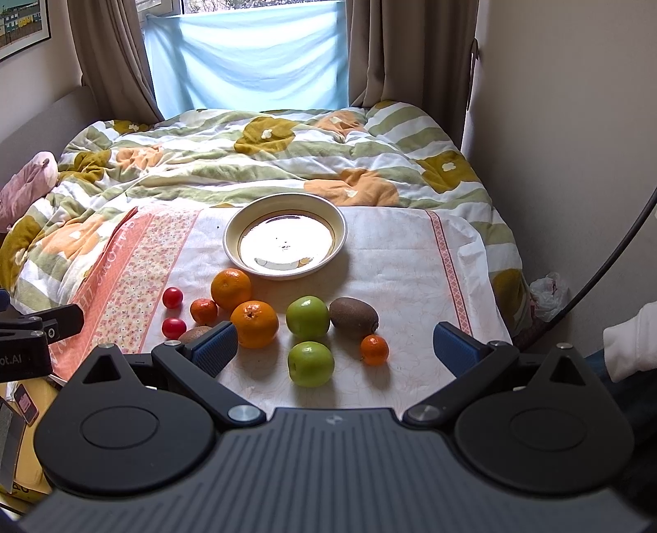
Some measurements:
Prompt: If I'm looking through this camera, how far away is the surface at (550, 60)? A rough figure will do.
Response: Somewhere near 67 centimetres.

Prompt: Where in the image do you see a wall, and how far from the camera (in centimetres)?
Response: (575, 123), 63 centimetres

Prompt: Say the depth of the cream plate. A rough figure will do.
Response: About 52 centimetres from the camera.

Prompt: Find the real distance, not the image one, between the surface at (459, 92) and the surface at (344, 357). A rough figure will do.
Response: Around 146 centimetres, point to point.

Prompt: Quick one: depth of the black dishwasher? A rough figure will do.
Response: No black dishwasher in view, so I can't say.

